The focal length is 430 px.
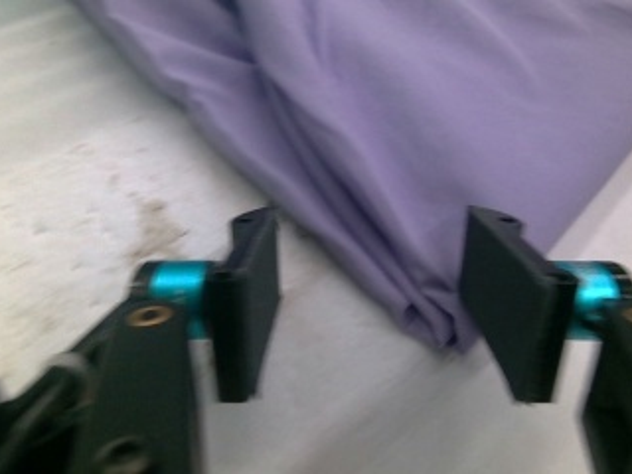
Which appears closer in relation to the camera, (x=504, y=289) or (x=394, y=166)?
(x=504, y=289)

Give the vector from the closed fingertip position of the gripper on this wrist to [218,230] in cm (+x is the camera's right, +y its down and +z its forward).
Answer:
(-4.1, -0.4, 0.7)

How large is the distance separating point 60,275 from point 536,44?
0.581ft

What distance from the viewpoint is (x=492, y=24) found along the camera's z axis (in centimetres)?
15.8

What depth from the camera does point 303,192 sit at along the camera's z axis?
106 millimetres

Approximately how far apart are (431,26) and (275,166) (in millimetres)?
84

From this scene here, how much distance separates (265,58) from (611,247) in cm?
11.7

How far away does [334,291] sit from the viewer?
0.109 m

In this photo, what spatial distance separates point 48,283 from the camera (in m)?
0.108

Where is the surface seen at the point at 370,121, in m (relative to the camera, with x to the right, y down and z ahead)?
(0.016, -0.033, 0.123)

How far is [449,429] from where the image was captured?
3.91 inches

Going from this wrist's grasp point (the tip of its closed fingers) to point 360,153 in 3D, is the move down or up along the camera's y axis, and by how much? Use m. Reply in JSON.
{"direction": "up", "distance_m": 0.023}

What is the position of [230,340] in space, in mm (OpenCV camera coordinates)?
(-14, 18, 73)

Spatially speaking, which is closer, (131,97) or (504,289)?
(504,289)

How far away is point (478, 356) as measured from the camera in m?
0.095

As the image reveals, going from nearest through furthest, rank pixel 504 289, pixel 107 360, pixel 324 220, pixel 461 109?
pixel 107 360 → pixel 504 289 → pixel 324 220 → pixel 461 109

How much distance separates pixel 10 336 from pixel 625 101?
0.206 metres

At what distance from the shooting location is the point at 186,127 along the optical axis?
0.130 metres

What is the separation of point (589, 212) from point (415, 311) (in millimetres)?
72

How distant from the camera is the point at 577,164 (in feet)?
0.439

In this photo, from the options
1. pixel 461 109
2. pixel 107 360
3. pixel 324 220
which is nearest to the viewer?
pixel 107 360

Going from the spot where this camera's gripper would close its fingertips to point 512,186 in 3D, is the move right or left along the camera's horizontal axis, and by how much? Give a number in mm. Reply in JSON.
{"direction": "right", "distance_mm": 42}

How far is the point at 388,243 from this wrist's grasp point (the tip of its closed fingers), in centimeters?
1.0

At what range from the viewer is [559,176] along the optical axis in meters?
0.129

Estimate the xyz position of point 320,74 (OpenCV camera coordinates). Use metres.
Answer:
(0.001, -0.046, 0.121)

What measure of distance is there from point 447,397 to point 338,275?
40 millimetres

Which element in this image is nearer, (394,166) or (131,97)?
(394,166)
